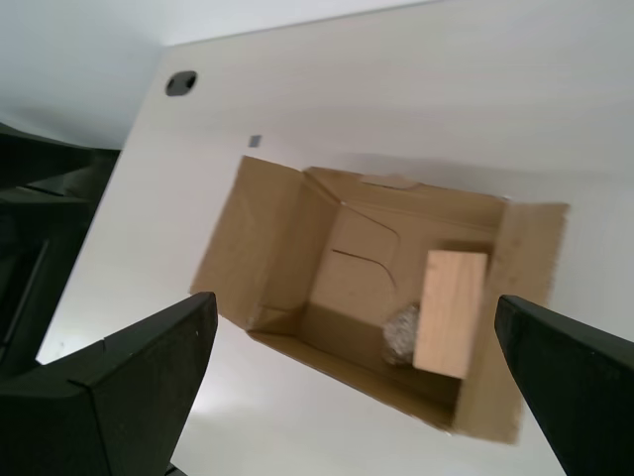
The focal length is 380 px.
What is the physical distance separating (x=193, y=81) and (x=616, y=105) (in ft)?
2.452

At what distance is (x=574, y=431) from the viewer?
0.077 metres

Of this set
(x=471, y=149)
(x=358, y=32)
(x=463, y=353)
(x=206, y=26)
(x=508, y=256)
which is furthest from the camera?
(x=206, y=26)

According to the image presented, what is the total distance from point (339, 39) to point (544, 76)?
1.084 feet

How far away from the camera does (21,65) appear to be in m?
1.159

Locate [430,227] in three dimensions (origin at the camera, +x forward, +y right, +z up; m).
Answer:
(0.462, 0.128, 0.017)

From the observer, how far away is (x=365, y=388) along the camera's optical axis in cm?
35.4

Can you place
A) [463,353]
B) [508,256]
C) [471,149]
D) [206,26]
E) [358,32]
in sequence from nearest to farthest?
1. [508,256]
2. [463,353]
3. [471,149]
4. [358,32]
5. [206,26]

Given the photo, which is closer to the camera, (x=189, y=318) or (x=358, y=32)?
(x=189, y=318)

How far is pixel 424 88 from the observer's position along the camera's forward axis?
0.526 m

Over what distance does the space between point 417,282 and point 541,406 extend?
0.369 m

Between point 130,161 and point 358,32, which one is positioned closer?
point 358,32

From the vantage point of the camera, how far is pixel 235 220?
0.398 meters

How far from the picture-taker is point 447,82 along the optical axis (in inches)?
20.10

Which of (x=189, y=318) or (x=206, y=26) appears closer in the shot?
(x=189, y=318)

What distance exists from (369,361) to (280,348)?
11.2cm

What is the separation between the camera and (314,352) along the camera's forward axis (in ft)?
1.482

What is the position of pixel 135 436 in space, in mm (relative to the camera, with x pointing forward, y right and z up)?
(67, -34, -35)

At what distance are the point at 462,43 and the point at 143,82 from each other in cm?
93.3

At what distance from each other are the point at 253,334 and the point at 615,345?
388mm

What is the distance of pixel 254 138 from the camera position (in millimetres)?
667

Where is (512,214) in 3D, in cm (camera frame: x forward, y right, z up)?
(31.2, 15.4, 2.2)

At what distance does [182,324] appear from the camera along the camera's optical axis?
0.273ft
